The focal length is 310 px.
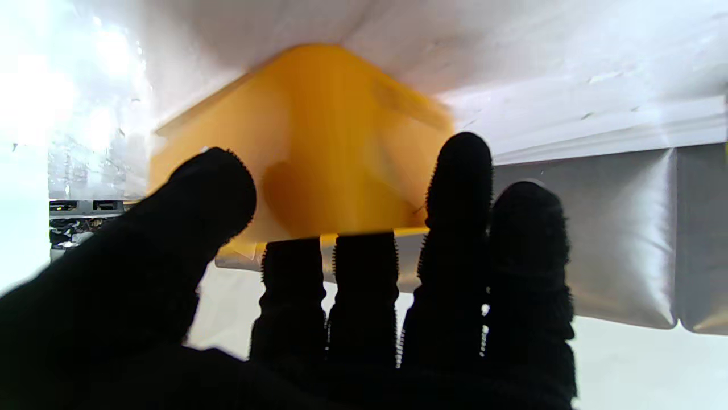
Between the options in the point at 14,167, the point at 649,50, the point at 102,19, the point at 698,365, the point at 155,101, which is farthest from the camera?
the point at 698,365

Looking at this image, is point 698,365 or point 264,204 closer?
point 264,204

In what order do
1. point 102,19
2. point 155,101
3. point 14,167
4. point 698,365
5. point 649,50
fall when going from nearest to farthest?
point 102,19 < point 649,50 < point 155,101 < point 14,167 < point 698,365

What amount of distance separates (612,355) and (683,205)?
18.1 centimetres

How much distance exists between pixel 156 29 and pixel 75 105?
8.9cm

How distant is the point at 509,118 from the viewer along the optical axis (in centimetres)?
18.9

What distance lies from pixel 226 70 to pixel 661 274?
1.472ft

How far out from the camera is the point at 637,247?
340 millimetres

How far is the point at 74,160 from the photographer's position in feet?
0.867

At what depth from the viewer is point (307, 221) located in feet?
0.326

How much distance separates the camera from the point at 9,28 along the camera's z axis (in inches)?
3.20

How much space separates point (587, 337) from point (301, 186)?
16.47 inches

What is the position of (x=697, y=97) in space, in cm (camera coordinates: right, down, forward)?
(17.6, -5.9, 15.9)

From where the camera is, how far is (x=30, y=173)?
1.035ft

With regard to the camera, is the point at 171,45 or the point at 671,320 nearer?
the point at 171,45

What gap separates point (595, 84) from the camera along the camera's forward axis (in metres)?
0.138

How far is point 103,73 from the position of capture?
0.111 m

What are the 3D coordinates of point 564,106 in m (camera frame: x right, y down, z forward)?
(0.111, -0.057, 0.167)

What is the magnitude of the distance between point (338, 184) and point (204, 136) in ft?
0.270

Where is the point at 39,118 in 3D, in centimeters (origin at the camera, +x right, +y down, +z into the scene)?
(-16.0, -4.6, 15.2)

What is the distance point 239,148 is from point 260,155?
0.049ft

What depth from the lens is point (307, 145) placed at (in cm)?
9.9

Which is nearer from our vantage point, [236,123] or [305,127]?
[305,127]
